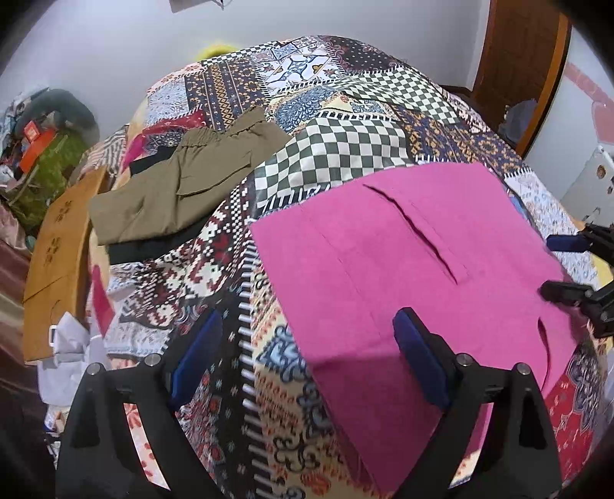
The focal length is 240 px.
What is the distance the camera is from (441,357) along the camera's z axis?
0.071 m

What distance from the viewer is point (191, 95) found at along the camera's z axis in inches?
17.22

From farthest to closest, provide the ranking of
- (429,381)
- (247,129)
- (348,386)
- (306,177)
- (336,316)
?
1. (247,129)
2. (306,177)
3. (336,316)
4. (348,386)
5. (429,381)

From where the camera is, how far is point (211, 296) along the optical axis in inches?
8.05

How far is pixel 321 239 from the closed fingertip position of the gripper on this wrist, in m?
0.044

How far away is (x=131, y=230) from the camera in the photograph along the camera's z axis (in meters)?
0.263

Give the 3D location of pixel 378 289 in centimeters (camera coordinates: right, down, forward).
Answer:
(3.8, 2.3, 12.2)

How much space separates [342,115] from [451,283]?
0.244m

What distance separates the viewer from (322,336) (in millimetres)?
110

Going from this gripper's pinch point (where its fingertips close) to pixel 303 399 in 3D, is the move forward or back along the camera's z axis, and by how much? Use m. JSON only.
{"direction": "back", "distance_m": 0.021}

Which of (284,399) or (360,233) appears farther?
(360,233)

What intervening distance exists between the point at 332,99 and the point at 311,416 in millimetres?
342

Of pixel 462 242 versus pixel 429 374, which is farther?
pixel 462 242

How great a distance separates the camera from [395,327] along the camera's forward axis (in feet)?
0.343

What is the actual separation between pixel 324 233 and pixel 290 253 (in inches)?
1.01

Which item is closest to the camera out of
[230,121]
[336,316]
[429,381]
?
[429,381]

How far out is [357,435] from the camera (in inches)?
3.13

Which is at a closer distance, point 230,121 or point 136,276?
point 136,276

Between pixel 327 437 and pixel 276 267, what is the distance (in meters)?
0.103

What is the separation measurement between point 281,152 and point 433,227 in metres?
0.187

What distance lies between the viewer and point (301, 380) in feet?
0.379

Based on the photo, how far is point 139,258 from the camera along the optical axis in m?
0.262

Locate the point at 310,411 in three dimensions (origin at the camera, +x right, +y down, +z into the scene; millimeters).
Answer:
(1, 88, 105)

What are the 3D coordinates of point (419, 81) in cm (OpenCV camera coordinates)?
(24.6, -36.6, 38.3)

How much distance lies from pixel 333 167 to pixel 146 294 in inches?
10.82

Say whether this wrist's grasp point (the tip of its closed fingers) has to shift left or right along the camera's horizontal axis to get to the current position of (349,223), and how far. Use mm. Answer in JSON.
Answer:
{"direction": "right", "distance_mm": 27}

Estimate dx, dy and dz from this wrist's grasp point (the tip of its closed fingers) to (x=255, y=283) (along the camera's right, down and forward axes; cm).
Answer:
(-3.9, -0.8, 4.0)
